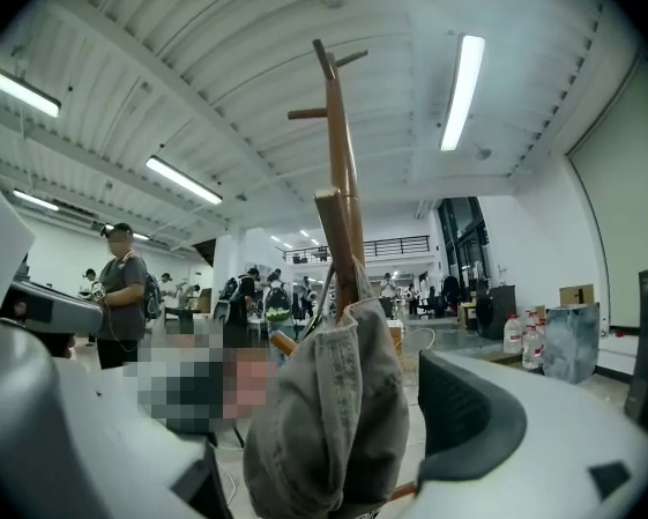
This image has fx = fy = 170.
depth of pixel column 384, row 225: 775.0cm
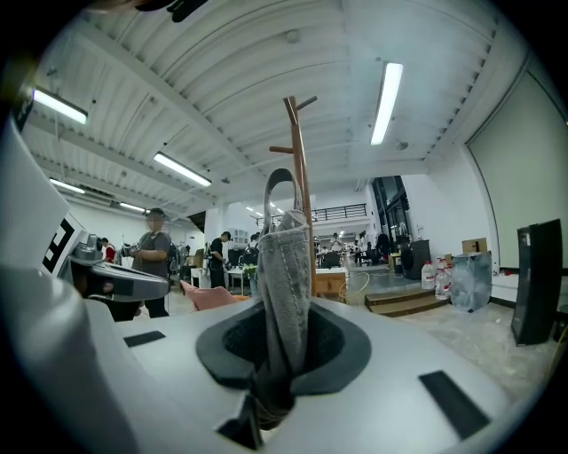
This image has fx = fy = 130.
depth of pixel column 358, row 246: 700.2cm
